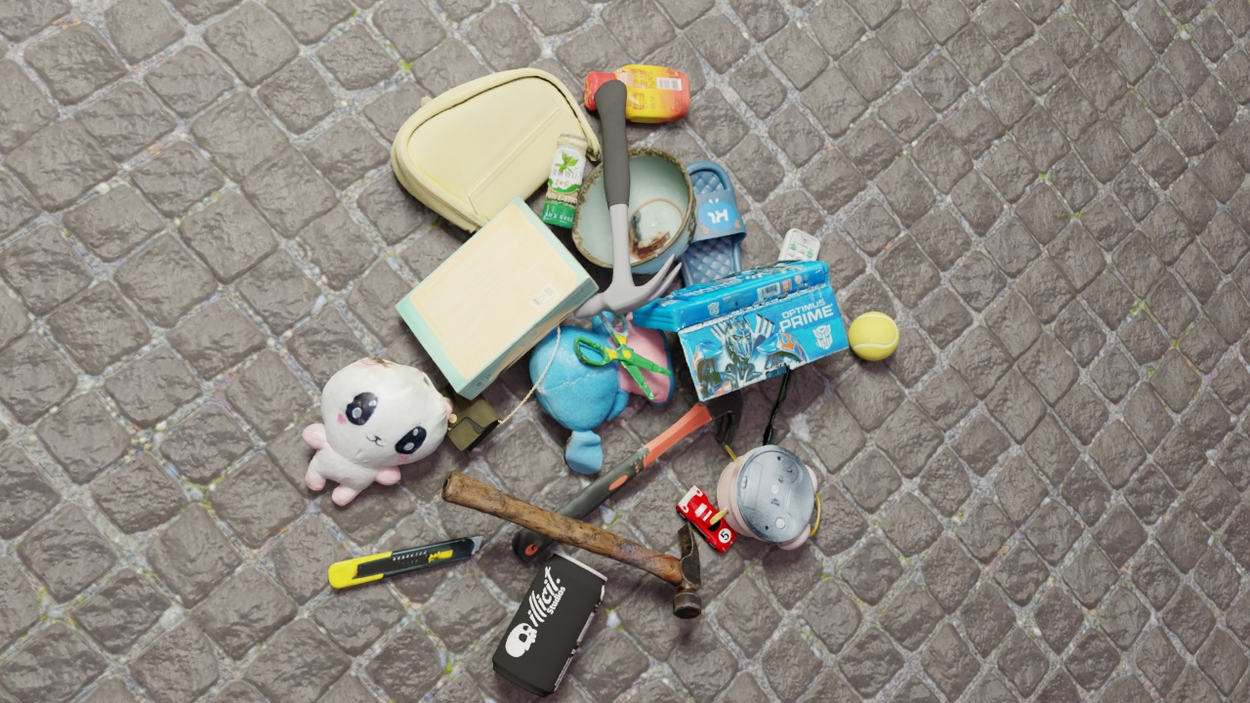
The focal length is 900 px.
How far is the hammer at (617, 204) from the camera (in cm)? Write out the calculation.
Edge pixels: (616, 80), (595, 315)
Actual size across the line of sight: about 27.7 cm
Size in pixels = sqrt((616 - 595)^2 + (315 - 80)^2) = 236 px
Distance = focal length * actual size / size in pixels = 900 * 27.7 / 236 = 105.6 cm
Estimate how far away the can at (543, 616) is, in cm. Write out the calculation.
Edge pixels: (582, 563), (517, 685)
Actual size across the line of sight: about 15.7 cm
Size in pixels = sqrt((582 - 517)^2 + (685 - 563)^2) = 138 px
Distance = focal length * actual size / size in pixels = 900 * 15.7 / 138 = 102.4 cm
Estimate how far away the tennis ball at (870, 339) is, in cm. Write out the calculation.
Edge pixels: (847, 336), (899, 336)
Actual size across the line of sight: about 7.0 cm
Size in pixels = 899 - 847 = 52 px
Distance = focal length * actual size / size in pixels = 900 * 7.0 / 52 = 121.2 cm
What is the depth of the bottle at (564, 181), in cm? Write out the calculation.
Edge pixels: (575, 136), (555, 225)
Actual size across the line of sight: about 11.0 cm
Size in pixels = sqrt((575 - 555)^2 + (225 - 136)^2) = 91 px
Distance = focal length * actual size / size in pixels = 900 * 11.0 / 91 = 108.8 cm
